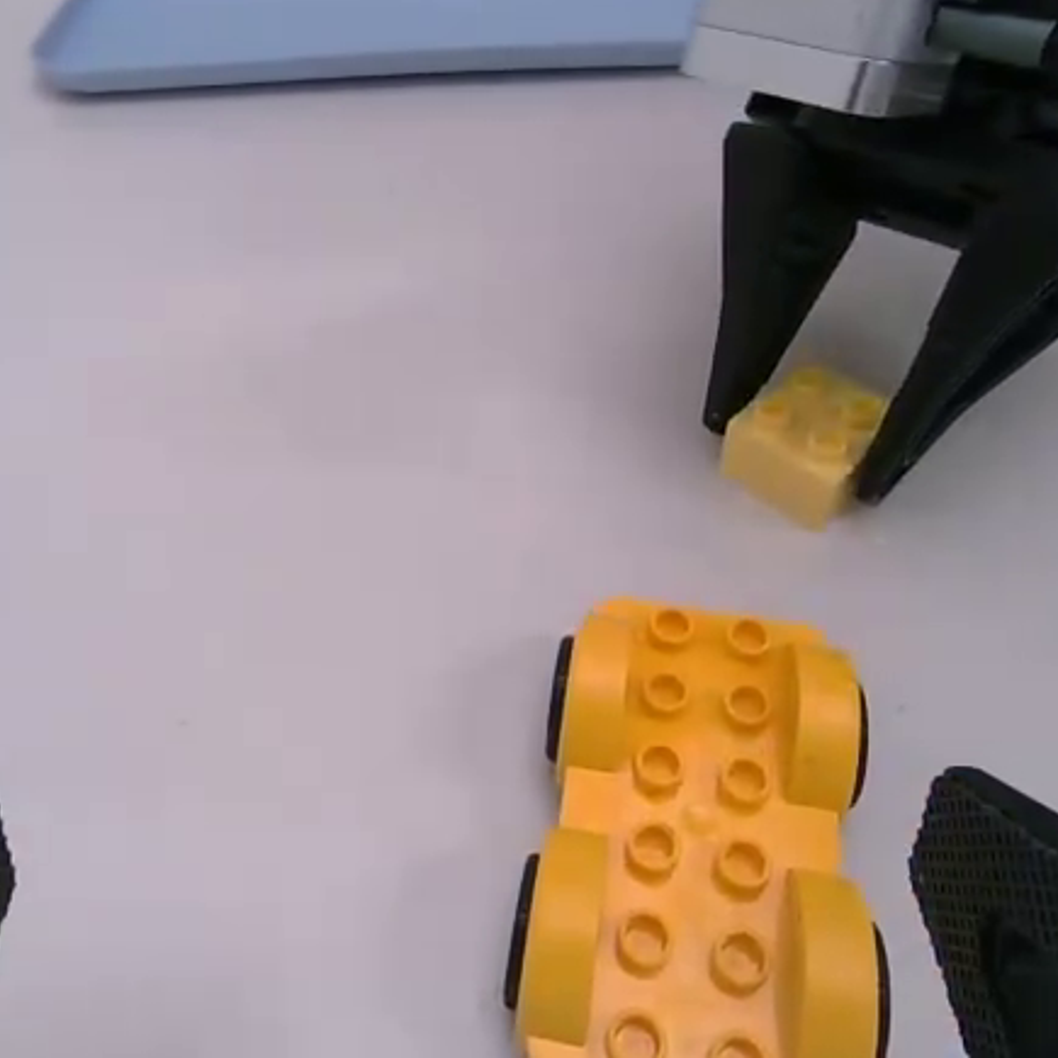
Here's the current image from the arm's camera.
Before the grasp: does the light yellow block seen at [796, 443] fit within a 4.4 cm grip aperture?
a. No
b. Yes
b.
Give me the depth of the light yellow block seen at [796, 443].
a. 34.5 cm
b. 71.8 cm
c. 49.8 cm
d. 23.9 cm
d.
